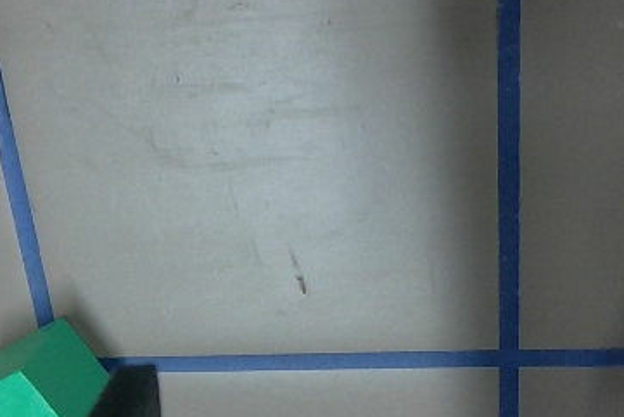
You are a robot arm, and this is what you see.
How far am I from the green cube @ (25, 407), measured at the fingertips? 28 centimetres.
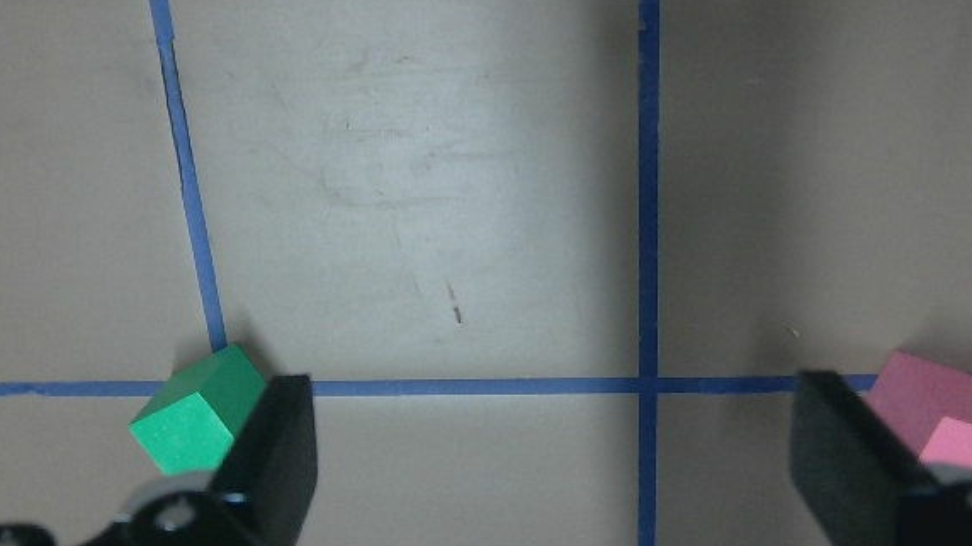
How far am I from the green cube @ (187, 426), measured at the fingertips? 31 centimetres.
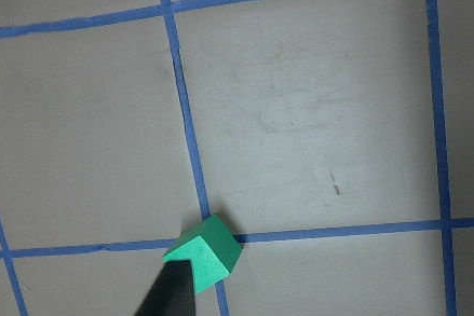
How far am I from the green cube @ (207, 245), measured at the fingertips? 33 centimetres.
